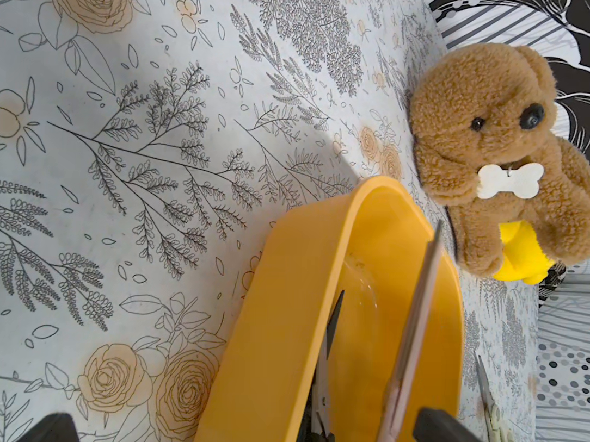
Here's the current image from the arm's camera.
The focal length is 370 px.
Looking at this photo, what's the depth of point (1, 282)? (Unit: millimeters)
117
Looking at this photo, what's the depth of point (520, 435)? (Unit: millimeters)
646
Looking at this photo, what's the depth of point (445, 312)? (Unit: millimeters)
282
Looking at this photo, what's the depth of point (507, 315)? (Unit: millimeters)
639
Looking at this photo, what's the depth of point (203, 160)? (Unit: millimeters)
192
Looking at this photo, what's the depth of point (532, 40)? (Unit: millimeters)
514
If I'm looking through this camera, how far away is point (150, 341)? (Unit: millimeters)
161
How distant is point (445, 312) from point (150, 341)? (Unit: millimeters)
209
